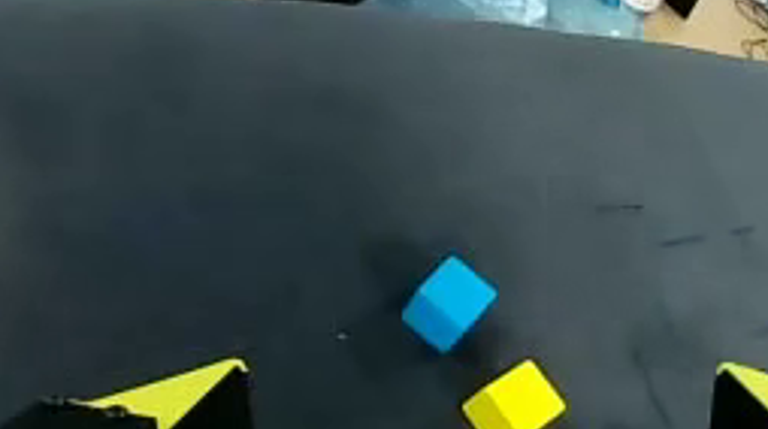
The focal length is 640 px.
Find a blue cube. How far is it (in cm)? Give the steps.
Pixel: (449, 300)
Edges: (419, 337), (477, 271)
Size in the image = sqrt((477 - 419)^2 + (337 - 271)^2) = 88 px
Physical size: about 4.2 cm
Depth = focal length * physical size / size in the image = 640 * 4.2 / 88 = 30.5 cm
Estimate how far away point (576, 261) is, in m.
0.379
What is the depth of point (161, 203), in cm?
28.8
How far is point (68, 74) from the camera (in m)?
0.308
